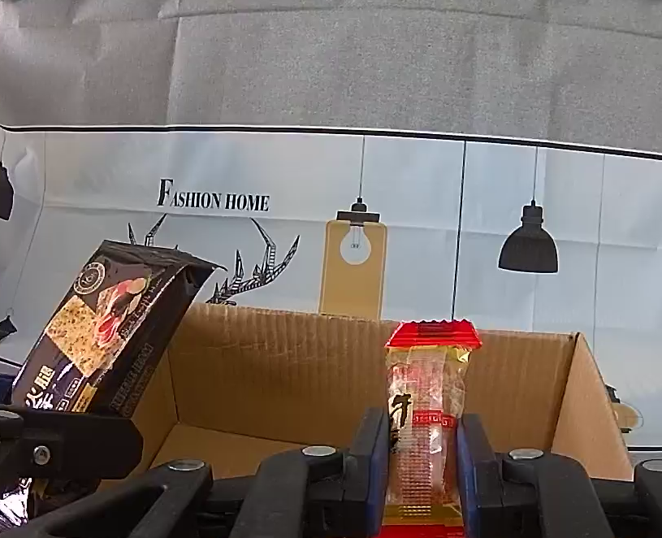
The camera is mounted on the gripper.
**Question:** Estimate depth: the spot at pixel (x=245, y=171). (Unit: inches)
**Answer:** 24.1 inches

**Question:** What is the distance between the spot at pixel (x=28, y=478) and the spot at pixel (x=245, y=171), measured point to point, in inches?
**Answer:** 19.7 inches

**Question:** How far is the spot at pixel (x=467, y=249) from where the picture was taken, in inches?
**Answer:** 22.3 inches

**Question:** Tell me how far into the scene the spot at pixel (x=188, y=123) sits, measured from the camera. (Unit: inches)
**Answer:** 24.6 inches

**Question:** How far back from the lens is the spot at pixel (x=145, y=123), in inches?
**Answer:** 24.9 inches

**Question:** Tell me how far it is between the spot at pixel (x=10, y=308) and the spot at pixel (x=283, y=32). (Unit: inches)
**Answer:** 16.8 inches

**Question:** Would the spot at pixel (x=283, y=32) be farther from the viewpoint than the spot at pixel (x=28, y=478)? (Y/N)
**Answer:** Y

